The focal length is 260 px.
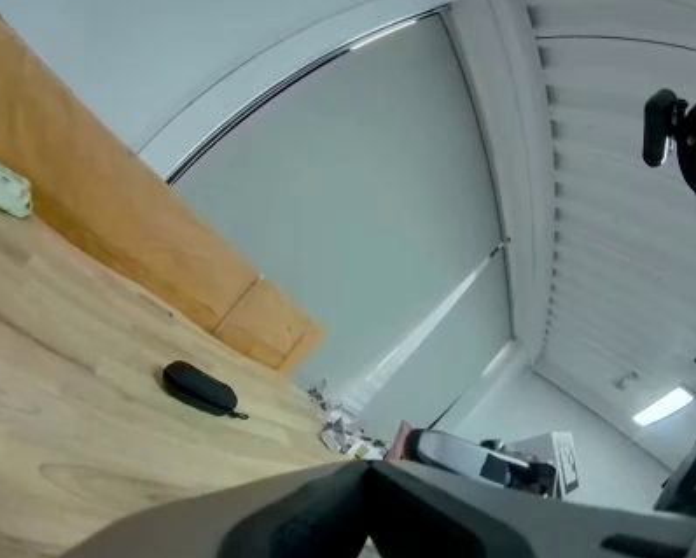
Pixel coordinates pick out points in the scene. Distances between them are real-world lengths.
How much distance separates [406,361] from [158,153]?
1.928 meters

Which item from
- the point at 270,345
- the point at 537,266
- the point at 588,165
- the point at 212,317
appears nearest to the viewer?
the point at 212,317

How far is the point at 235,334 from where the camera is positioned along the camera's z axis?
89.6 centimetres

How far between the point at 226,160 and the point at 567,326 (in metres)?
3.542

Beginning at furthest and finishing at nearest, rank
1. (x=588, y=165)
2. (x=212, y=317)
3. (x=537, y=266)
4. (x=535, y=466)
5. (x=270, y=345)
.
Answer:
(x=537, y=266), (x=588, y=165), (x=270, y=345), (x=212, y=317), (x=535, y=466)

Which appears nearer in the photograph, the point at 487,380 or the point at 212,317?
the point at 212,317

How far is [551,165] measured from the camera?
63.53 inches

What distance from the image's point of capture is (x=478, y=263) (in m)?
2.043

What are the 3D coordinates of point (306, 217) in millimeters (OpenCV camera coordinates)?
(-176, -265, 1144)

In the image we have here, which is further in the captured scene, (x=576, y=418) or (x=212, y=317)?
(x=576, y=418)

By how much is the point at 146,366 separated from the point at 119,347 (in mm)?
61

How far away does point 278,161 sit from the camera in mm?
995

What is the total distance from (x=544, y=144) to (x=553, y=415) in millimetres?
3420

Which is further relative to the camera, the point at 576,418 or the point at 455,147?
the point at 576,418

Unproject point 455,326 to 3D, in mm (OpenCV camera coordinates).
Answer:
(956, 399, 2193)

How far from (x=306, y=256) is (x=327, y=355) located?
2.039ft

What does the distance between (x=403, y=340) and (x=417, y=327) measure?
14.5 centimetres

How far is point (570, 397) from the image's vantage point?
2.789m

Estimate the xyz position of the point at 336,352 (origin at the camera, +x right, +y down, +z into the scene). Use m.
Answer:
(-0.071, 0.434, 1.518)

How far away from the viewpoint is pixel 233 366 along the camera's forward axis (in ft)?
2.458

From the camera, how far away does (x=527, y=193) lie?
1.722 m

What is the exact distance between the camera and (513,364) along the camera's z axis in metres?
3.011

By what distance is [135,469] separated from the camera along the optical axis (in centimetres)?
22.0
